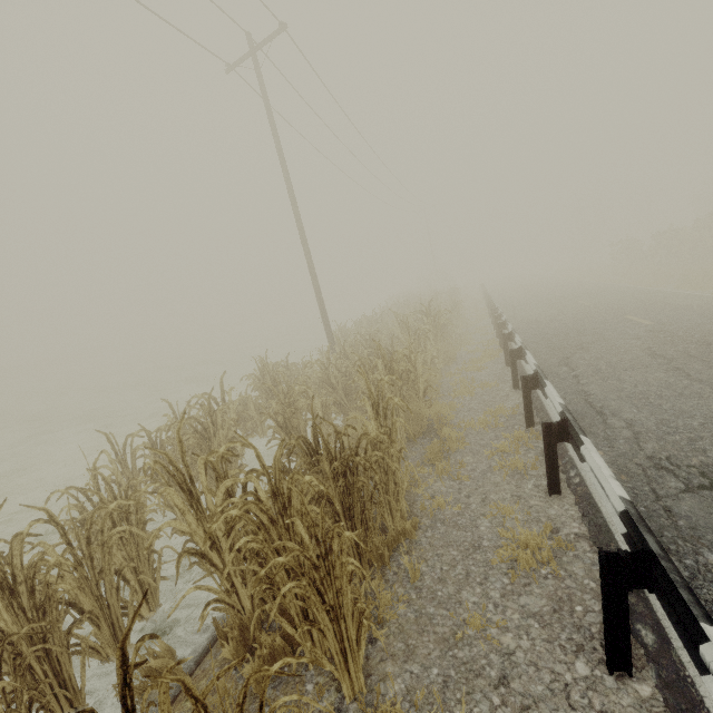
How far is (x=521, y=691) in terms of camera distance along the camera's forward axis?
94.0 inches

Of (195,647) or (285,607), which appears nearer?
(285,607)

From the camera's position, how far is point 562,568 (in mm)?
3232

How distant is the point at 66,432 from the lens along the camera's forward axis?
14453 mm

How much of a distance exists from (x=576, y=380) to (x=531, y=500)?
4048 millimetres

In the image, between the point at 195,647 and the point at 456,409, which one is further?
the point at 456,409

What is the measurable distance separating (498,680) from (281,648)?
1.62 meters

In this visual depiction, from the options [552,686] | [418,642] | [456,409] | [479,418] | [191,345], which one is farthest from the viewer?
[191,345]

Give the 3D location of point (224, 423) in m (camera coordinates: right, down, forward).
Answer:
(-2.49, 1.27, 6.72)

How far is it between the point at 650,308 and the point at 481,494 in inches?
488

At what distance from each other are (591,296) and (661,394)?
14.5m

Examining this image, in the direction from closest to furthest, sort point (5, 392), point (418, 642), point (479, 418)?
point (418, 642) < point (479, 418) < point (5, 392)

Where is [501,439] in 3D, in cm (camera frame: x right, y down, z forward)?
(238, 136, 584)

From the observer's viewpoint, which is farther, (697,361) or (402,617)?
(697,361)

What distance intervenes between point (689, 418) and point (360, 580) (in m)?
4.95

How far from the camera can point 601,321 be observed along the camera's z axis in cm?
1191

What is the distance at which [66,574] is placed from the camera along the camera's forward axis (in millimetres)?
3271

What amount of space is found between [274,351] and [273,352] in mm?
509

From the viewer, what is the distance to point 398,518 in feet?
13.1

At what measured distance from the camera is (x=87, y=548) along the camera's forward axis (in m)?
3.38

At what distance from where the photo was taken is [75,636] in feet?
10.8

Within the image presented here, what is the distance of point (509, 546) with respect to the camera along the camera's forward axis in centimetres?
355
